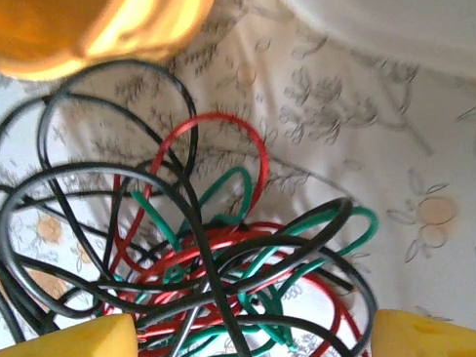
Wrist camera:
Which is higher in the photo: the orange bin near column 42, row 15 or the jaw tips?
In the photo, the orange bin near column 42, row 15 appears higher than the jaw tips.
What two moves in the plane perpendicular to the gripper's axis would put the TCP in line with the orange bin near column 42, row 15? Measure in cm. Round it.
Go 11 centimeters to the left and 7 centimeters up.
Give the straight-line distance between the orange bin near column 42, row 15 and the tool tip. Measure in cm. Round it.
The gap is 19 centimeters.
